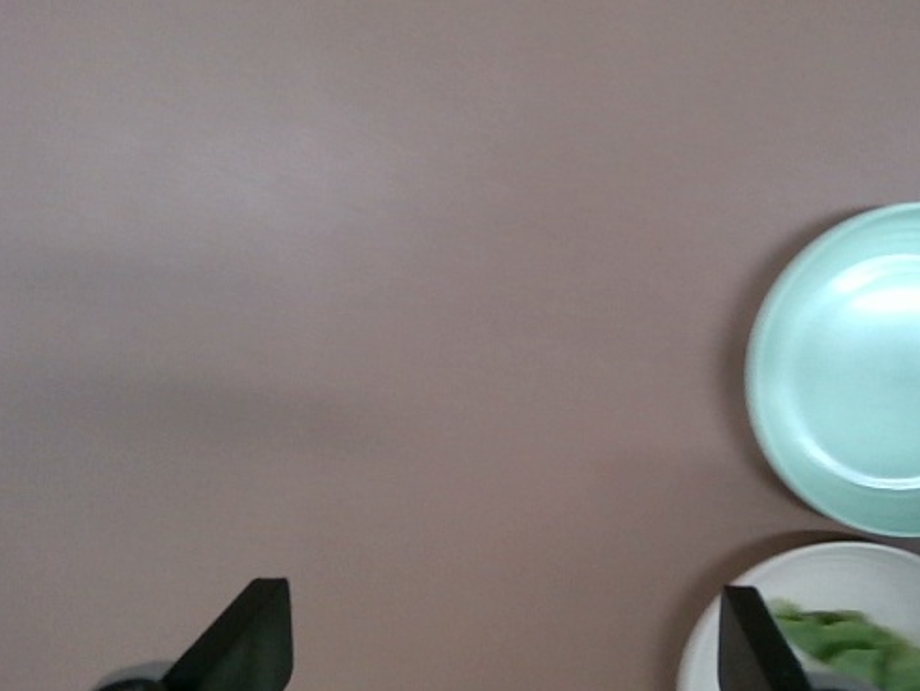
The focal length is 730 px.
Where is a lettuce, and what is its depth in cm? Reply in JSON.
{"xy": [877, 661], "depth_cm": 45.5}
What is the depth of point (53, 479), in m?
0.468
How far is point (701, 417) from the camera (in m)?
0.456
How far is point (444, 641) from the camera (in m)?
0.476
